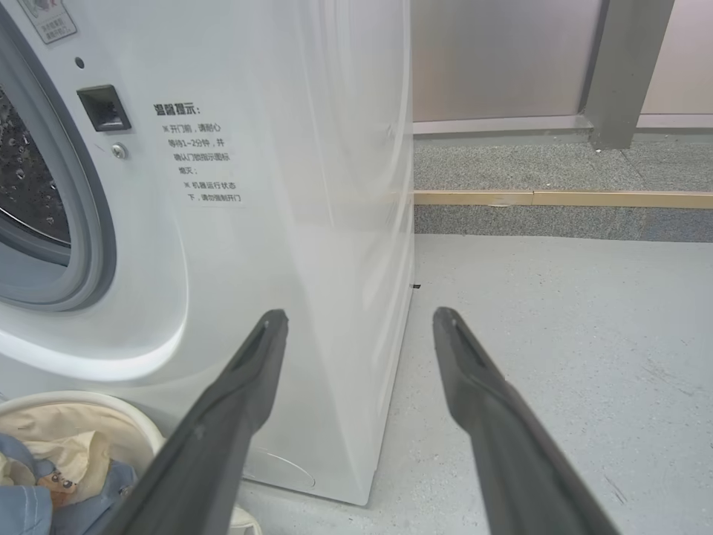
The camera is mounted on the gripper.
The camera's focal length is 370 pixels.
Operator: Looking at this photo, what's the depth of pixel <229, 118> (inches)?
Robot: 6.3
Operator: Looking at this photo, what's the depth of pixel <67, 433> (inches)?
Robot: 16.3
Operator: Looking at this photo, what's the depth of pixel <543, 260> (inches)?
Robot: 31.6
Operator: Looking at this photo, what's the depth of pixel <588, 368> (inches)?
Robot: 22.8
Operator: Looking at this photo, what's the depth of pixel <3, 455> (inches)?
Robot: 11.3
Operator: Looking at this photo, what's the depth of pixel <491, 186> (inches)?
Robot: 33.5
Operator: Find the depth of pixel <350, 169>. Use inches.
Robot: 11.0
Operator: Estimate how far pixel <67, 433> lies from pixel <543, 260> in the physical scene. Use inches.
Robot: 34.1
